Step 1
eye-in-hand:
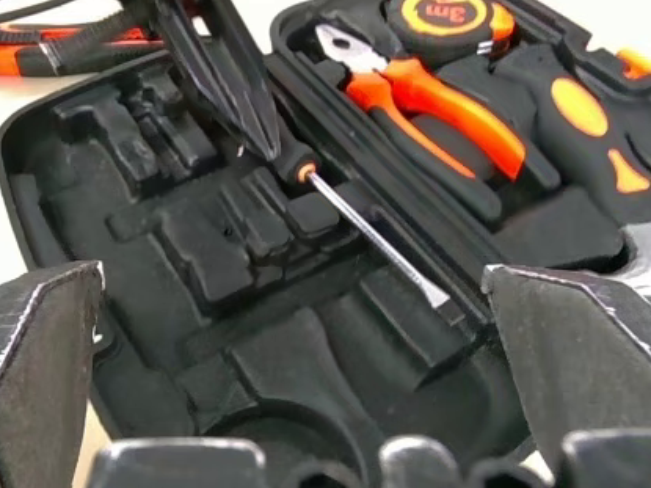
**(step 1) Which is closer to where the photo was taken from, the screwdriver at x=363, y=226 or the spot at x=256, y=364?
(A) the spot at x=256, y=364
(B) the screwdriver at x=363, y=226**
(A)

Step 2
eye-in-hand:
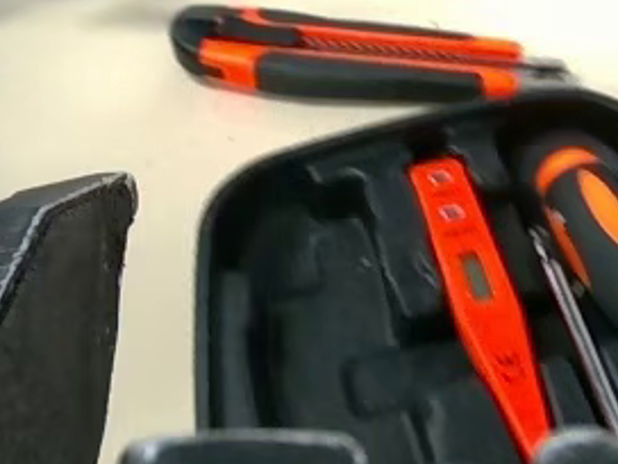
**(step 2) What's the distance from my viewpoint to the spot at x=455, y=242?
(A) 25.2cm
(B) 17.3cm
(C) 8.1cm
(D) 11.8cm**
(A)

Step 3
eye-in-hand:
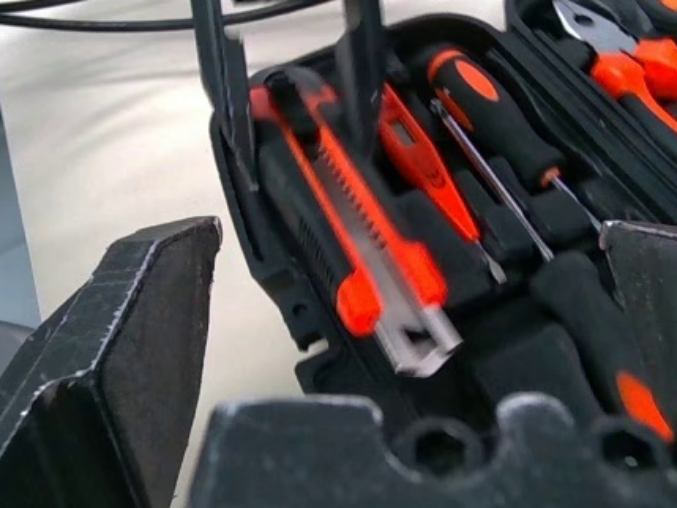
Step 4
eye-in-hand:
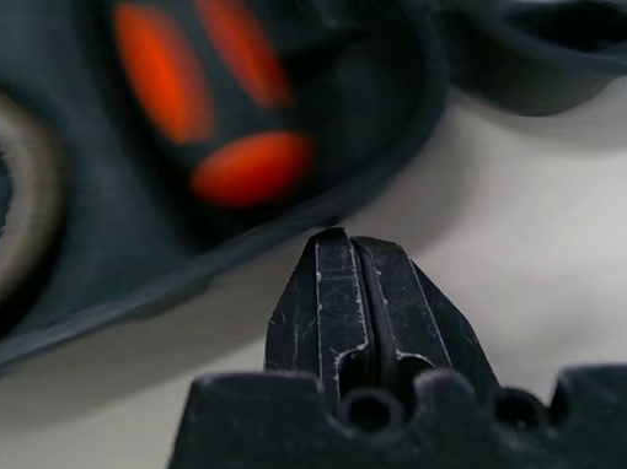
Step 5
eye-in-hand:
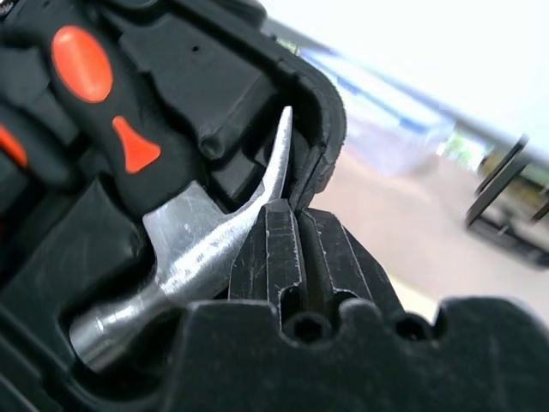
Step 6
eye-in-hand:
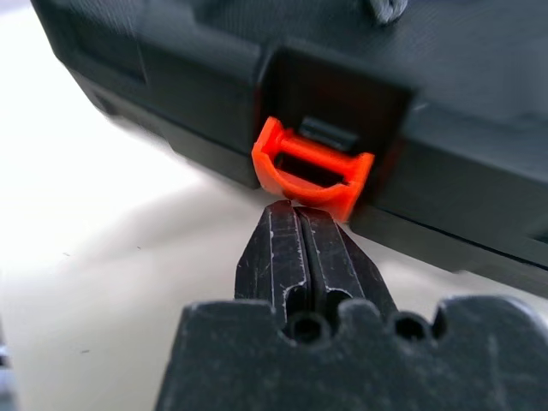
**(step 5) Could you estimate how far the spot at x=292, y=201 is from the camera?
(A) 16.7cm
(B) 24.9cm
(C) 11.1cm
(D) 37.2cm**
(C)

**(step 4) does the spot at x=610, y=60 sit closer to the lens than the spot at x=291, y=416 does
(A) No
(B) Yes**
(A)

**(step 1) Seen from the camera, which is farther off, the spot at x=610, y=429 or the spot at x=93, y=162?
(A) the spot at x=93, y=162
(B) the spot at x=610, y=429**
(A)

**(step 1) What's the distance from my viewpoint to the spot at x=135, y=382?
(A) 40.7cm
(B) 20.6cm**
(B)

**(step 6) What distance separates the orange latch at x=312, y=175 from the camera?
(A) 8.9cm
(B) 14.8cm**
(A)

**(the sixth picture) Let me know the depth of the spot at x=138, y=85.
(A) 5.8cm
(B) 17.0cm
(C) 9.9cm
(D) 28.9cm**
(C)

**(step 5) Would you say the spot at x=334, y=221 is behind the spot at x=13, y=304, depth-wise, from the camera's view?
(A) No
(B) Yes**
(A)

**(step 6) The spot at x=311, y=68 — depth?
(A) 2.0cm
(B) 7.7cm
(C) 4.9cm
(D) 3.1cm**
(B)

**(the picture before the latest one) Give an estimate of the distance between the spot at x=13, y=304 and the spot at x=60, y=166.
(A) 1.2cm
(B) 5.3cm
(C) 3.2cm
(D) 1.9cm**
(B)

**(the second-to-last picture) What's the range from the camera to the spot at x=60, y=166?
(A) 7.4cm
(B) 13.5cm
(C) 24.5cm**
(B)

